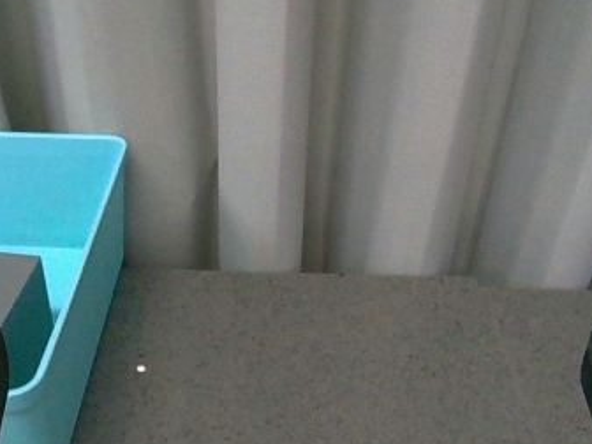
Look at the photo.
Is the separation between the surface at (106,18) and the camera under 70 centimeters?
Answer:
Yes
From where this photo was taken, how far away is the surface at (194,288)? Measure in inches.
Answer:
I'd estimate 20.8 inches.
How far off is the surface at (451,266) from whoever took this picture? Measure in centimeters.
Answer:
59.4 centimeters or so.
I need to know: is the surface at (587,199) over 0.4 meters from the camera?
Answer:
Yes
